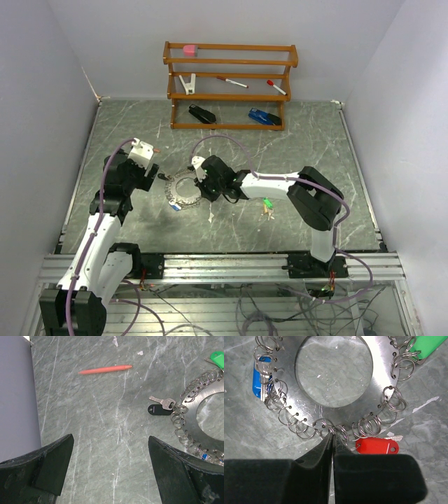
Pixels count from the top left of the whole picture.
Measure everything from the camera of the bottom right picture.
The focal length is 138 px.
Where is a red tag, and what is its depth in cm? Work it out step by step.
Location: (377, 445)
Edges: (356, 445), (398, 446)
Apparent size = √((398 - 356)² + (446 - 445)²) = 42 px
True size ≈ 4.7 cm
Distance from the camera = focal length × true size / apparent size = 138 × 4.7 / 42 = 15.4 cm
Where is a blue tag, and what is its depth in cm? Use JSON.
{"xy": [259, 381], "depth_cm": 16.1}
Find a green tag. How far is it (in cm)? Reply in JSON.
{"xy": [428, 345], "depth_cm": 13.4}
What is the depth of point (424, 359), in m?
0.141
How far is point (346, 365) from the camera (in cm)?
15.1
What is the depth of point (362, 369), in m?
0.149
